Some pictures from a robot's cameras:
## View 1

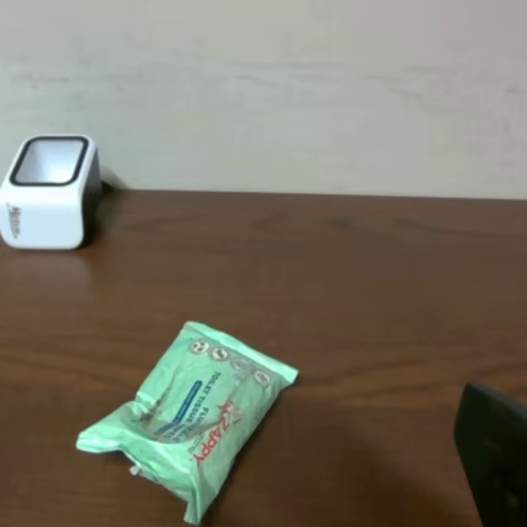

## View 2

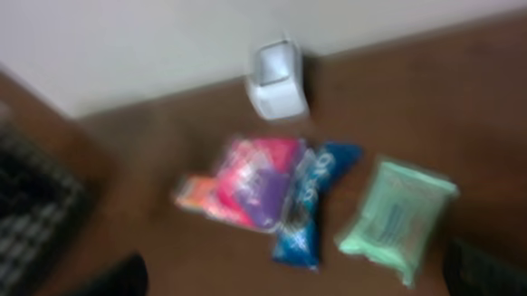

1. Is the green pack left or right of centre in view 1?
Left.
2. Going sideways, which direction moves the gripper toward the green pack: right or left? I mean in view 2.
Right.
